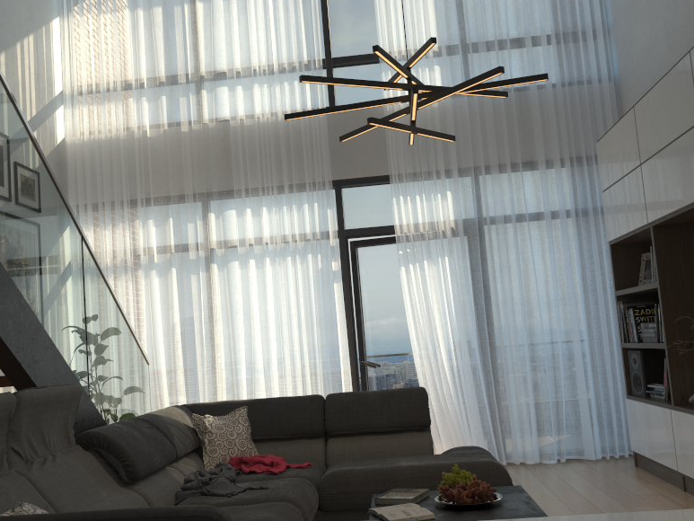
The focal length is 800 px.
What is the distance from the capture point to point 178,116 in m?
6.95

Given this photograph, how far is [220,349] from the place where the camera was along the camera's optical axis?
670 cm

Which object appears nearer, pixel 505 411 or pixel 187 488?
pixel 187 488

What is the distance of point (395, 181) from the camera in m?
6.65

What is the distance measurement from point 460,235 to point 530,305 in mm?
803

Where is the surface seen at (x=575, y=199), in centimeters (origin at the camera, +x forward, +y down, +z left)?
(666, -50, -189)

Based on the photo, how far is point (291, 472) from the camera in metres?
4.26

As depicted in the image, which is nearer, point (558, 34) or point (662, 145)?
point (662, 145)

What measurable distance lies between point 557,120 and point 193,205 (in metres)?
3.18

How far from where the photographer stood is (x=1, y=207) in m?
3.35

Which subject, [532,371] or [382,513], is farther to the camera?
[532,371]

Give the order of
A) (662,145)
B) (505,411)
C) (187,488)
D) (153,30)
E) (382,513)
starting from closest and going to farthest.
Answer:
1. (382,513)
2. (187,488)
3. (662,145)
4. (505,411)
5. (153,30)

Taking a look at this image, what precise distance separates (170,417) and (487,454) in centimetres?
181

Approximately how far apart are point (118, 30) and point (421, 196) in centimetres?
302

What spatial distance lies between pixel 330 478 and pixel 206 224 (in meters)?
3.17

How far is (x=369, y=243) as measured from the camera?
7.06 m

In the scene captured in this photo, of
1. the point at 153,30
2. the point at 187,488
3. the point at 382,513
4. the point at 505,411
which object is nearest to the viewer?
the point at 382,513

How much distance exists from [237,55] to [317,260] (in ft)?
6.48

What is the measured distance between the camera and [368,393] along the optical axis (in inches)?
198

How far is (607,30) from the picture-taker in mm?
6725

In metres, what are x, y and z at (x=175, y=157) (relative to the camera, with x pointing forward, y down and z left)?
(6.83, -0.89, 1.48)

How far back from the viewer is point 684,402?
199 inches

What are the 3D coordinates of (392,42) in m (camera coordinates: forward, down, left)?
(6.76, -1.84, -0.39)
